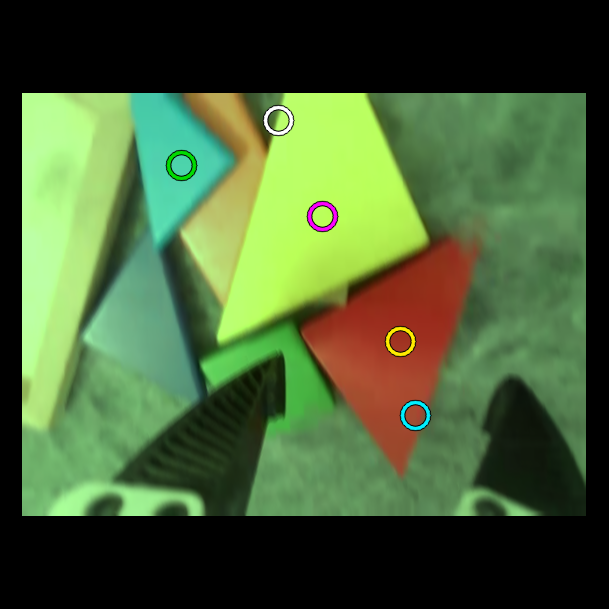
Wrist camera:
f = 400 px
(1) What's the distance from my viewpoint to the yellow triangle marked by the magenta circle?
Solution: 11.3 centimeters.
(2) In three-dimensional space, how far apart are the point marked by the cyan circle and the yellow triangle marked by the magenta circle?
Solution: 8.0 centimeters.
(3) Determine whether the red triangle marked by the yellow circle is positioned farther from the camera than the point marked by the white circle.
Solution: Yep.
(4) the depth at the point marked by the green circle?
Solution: 10.9 centimeters.
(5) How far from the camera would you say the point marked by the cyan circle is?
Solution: 14.4 centimeters.
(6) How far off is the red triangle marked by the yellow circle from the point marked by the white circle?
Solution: 7.8 centimeters.
